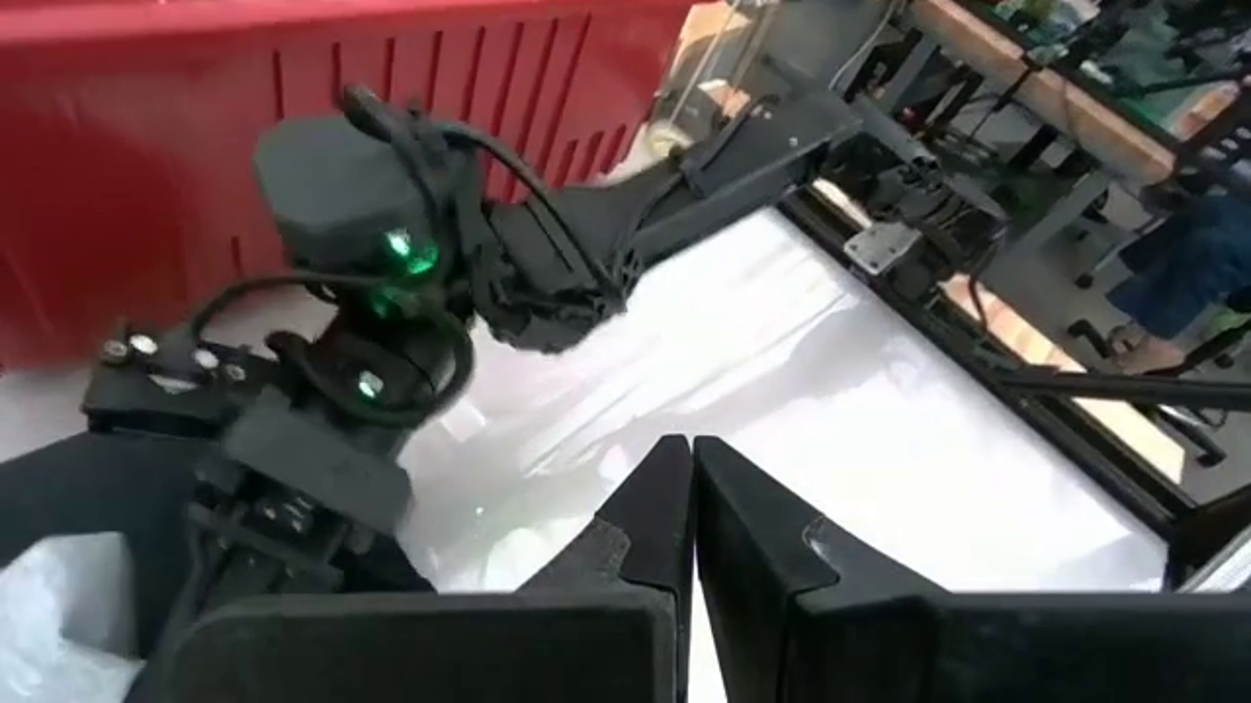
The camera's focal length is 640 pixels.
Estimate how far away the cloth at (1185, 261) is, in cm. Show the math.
Real span: about 30.1 cm
Opposite edges: (1160, 224), (1213, 304)
Span in pixels = sqrt((1213 - 1160)^2 + (304 - 224)^2) = 96 px
Depth = focal length * real span / span in pixels = 640 * 30.1 / 96 = 200.7 cm
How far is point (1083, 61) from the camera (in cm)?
193.2
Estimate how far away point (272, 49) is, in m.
0.278
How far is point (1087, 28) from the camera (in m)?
1.917
